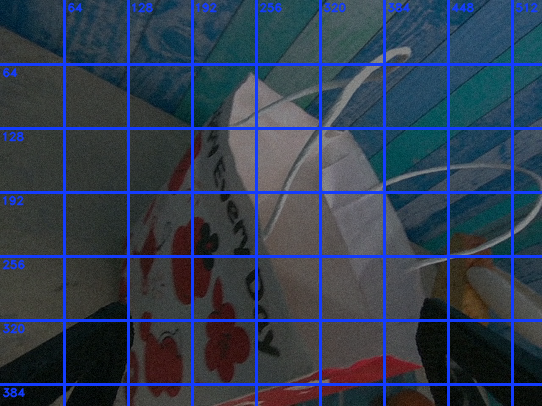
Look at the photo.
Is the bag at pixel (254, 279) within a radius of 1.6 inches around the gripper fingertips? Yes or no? no
